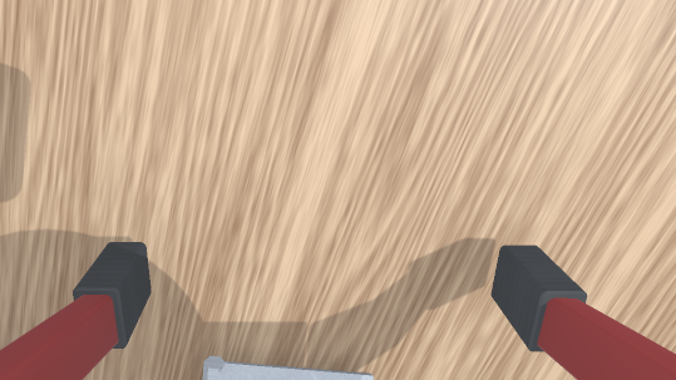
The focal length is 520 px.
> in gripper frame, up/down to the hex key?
0.040 meters down.
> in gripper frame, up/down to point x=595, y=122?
0.036 meters up.
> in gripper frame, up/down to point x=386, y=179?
0.021 meters up.
